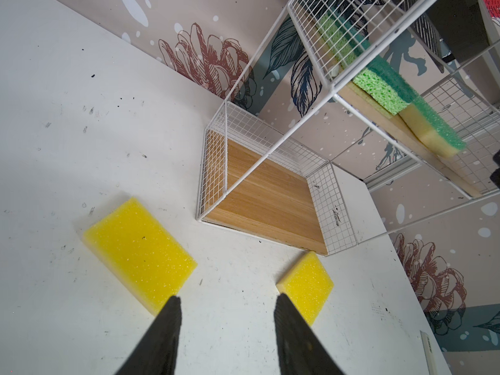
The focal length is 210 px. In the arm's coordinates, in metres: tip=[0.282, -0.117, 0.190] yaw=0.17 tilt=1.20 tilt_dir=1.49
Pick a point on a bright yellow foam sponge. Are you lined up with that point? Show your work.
Bright yellow foam sponge: at (133, 245)
Where the gripper would land if lowered vertically: (128, 337)
Gap right in the picture ≈ -0.021 m (measured in the arm's xy plane; from this camera angle, the point appears right of the landing spot)
Gap up in the picture ≈ 0.078 m
Picture right, in the arm's axes = (cos(yaw), sin(yaw)) = (cos(0.17), sin(0.17)) = (0.986, 0.169)
Picture up, in the arm's axes = (-sin(yaw), cos(yaw)) = (-0.169, 0.986)
Move = gap right × picture right + gap up × picture up = -0.021 × (0.986, 0.169) + 0.078 × (-0.169, 0.986) = (-0.034, 0.073) m
Goal = tip + move = (0.282, -0.117) + (-0.034, 0.073) = (0.248, -0.044) m
Distance to move = √((-0.034)² + 0.073²) = 0.081 m
Lined up (within 0.02 m)? 0.081 ≥ 0.02, so no
